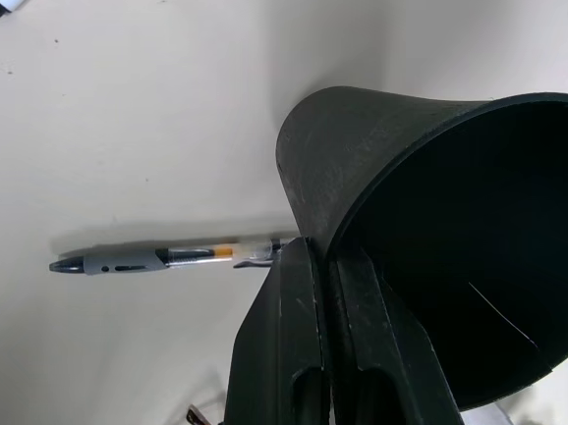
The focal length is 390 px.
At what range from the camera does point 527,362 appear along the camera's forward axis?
0.11 metres

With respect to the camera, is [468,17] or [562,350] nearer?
[562,350]

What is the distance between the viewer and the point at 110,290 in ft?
0.65

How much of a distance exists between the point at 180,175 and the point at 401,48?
0.13m

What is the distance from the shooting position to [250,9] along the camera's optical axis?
17.6 centimetres

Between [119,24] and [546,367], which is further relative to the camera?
[119,24]

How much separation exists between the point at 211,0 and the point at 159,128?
62 mm

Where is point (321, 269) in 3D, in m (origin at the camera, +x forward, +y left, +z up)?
(0.080, -0.008, -0.012)

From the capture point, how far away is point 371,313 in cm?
6.5

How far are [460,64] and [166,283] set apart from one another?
194mm

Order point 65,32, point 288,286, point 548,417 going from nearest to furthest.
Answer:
point 288,286, point 65,32, point 548,417

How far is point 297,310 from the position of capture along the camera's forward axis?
0.07 metres

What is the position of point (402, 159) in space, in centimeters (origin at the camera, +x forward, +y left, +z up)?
(7.2, -2.2, 1.0)

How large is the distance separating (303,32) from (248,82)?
3.5 centimetres

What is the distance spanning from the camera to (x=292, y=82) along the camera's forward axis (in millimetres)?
188

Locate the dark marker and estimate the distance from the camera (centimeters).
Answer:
(152,259), 19.4 centimeters

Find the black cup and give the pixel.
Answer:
[456, 224]

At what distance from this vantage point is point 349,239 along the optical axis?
0.277 ft

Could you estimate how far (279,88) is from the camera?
0.19m
